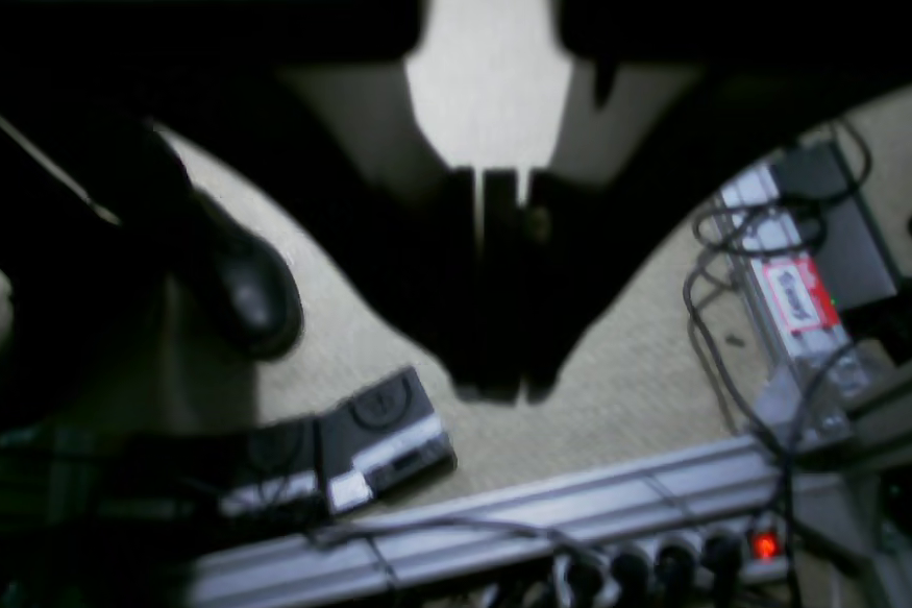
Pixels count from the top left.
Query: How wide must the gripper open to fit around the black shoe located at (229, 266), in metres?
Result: About 0.109m.
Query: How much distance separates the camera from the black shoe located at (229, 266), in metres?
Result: About 0.658m.
